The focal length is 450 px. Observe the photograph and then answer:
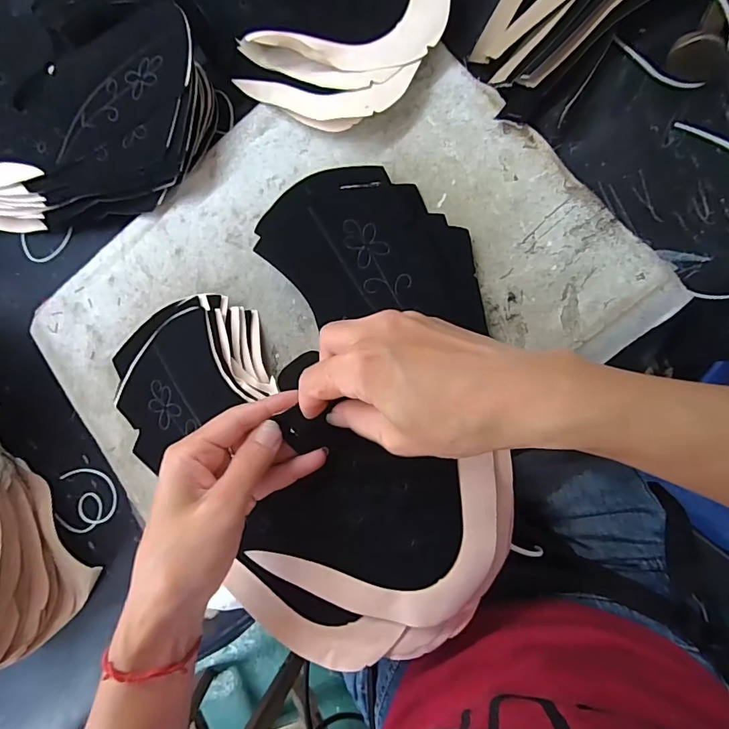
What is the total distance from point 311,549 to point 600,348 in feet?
0.76

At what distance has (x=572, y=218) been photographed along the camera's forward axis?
0.30 meters

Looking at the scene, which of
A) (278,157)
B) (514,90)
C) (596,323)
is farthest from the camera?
(278,157)

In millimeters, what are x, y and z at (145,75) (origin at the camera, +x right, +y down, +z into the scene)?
(-167, -220, 342)

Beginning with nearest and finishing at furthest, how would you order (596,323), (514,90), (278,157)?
(596,323), (514,90), (278,157)

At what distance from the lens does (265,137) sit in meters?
0.35

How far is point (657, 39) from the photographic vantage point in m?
0.32

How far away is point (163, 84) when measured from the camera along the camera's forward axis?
1.103 feet

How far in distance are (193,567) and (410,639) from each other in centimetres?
16.0

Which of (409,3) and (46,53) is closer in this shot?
(409,3)

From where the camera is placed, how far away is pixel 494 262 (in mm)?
309

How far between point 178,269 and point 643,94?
371 millimetres

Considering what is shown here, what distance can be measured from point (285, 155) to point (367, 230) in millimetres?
109

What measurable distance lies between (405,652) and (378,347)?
0.23 m

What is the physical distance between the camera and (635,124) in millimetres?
322

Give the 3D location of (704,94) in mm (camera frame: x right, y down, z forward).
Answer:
(236, -187, 311)

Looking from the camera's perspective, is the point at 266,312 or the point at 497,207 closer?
the point at 497,207

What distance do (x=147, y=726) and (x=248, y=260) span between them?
0.30 meters

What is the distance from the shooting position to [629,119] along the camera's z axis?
32.2 centimetres

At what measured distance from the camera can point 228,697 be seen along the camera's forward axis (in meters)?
1.06

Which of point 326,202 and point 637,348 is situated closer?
point 326,202

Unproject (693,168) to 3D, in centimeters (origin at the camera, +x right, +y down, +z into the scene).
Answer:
(22.6, -13.5, 30.8)

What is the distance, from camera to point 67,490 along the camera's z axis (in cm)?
39.4
